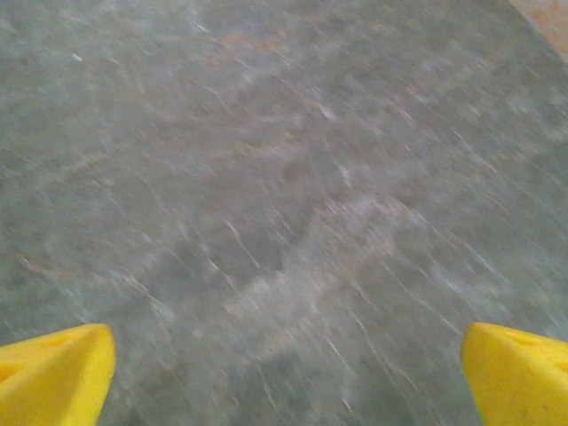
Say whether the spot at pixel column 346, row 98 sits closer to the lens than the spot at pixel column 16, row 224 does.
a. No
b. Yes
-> a
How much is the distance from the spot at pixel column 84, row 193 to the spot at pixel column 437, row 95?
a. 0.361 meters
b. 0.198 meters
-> b
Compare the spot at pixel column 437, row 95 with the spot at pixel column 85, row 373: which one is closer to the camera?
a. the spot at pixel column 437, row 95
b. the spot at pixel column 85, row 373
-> b
